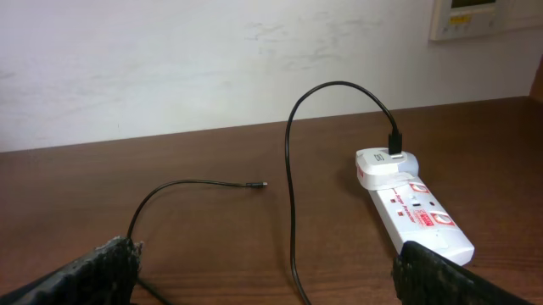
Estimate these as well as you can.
Only counting the approach direction, the socket at (421,215) is forward of the fingertip plane by 0.17 m.
The arm's lateral step to align the jaws with the adapter at (383,165) is 0.14 m to the right.
Compared with the fingertips, the socket at (421,215) sits off to the side by 0.16 m to the right.
The approach-axis offset between the TCP and the adapter at (383,165) is 0.22 m.
